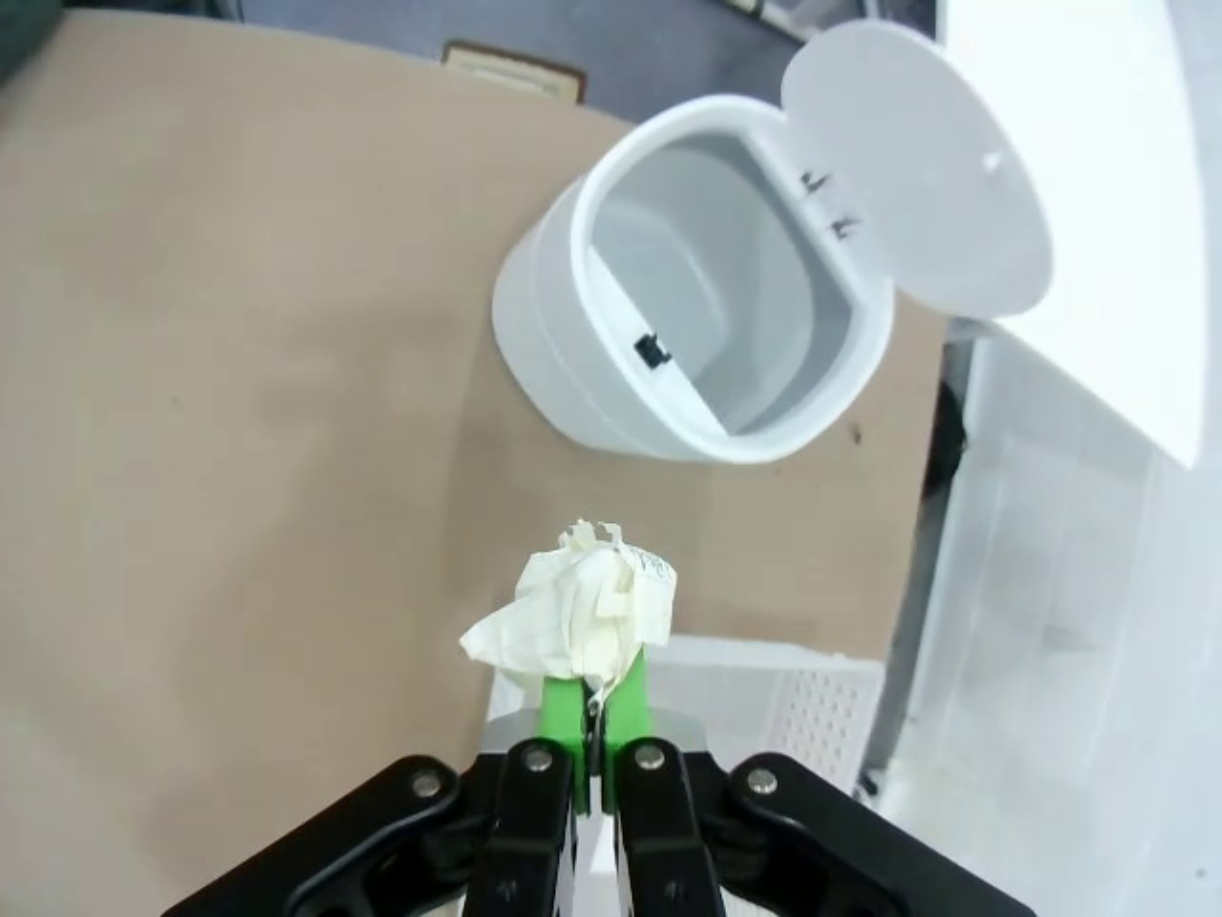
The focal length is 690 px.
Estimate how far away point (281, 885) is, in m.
0.071
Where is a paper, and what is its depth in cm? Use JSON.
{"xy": [596, 597], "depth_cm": 11.9}
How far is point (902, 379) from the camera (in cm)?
44.7
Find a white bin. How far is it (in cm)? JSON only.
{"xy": [694, 306], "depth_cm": 38.5}
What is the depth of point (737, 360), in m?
0.374
